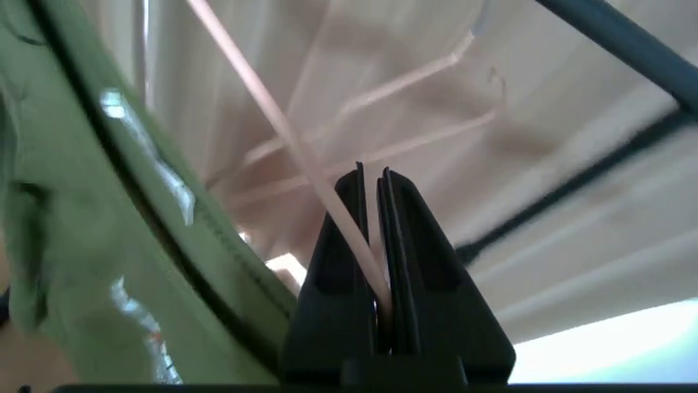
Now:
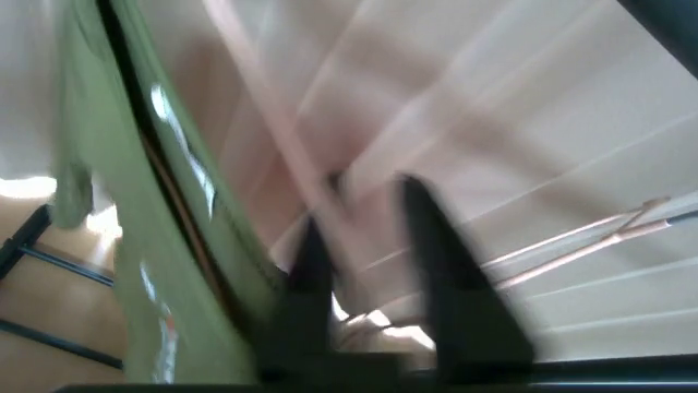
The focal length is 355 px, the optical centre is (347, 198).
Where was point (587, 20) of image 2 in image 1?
out of view
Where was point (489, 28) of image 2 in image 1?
out of view
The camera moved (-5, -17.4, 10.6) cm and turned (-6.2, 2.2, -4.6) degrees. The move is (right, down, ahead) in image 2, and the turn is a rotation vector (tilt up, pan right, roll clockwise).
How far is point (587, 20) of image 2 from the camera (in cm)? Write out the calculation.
Same point in image 1: out of view, so can't triangulate
Depth ≈ 29.2 cm
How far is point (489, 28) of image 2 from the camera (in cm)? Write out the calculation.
Same point in image 1: out of view, so can't triangulate
Depth ≈ 31.5 cm
